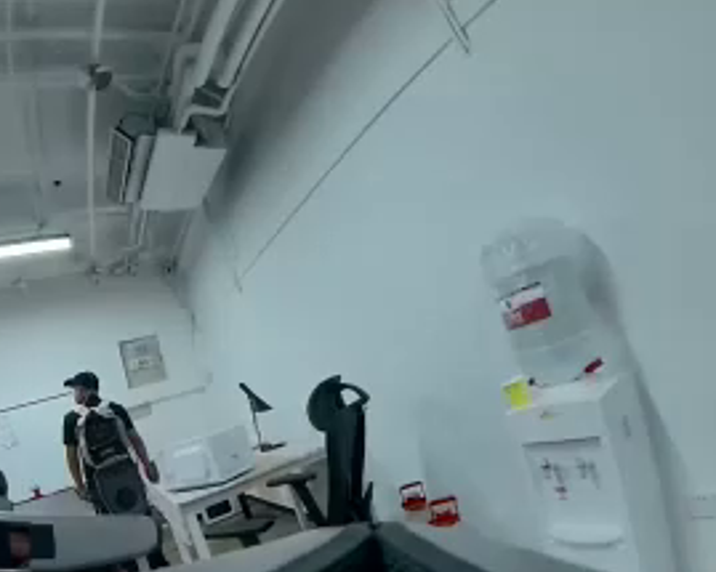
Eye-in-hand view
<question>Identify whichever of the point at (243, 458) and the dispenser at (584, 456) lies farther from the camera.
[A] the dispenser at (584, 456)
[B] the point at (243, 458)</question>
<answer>B</answer>
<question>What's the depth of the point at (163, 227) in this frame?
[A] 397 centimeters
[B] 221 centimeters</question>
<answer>A</answer>
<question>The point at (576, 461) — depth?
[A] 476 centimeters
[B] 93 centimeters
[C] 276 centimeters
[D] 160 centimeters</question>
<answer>B</answer>
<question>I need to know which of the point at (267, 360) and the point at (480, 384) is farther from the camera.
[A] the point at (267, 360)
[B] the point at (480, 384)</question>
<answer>A</answer>
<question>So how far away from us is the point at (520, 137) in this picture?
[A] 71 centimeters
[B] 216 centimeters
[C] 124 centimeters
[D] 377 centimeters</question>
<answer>C</answer>
